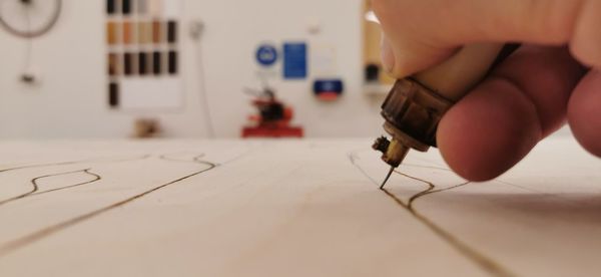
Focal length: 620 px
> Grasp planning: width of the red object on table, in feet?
It's about 1.3 feet across.
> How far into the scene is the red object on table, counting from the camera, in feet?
Around 15.3 feet.
